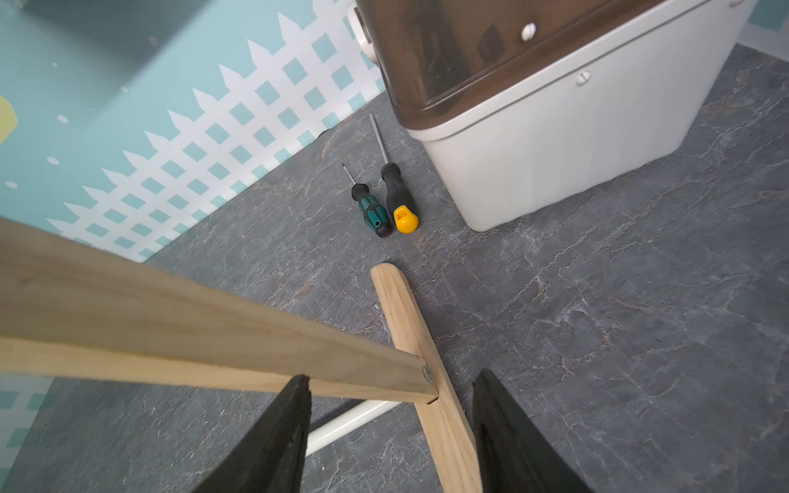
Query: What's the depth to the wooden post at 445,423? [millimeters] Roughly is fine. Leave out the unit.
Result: 194
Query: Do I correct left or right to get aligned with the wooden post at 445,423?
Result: right
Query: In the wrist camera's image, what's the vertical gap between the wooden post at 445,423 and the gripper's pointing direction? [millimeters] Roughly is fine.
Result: down 108
